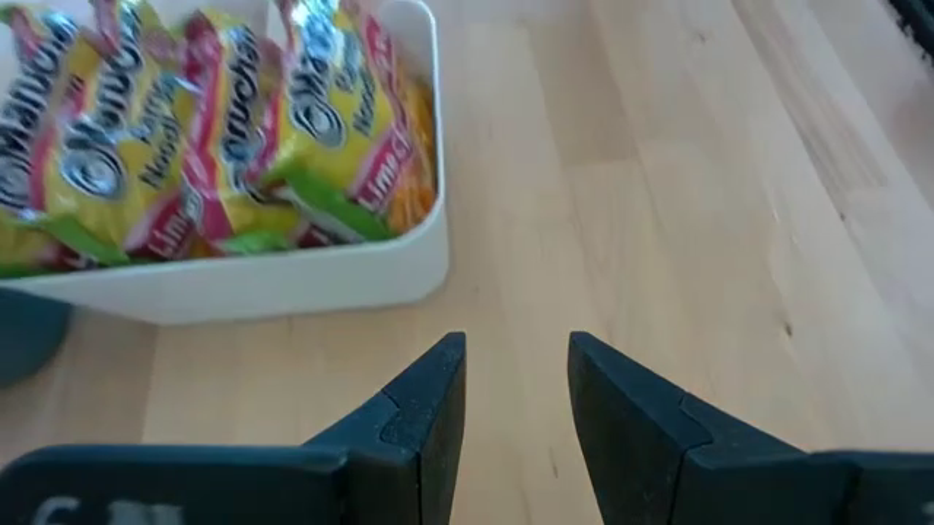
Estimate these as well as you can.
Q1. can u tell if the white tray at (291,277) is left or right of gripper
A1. left

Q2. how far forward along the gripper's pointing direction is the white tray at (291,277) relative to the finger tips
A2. 9.2 centimeters

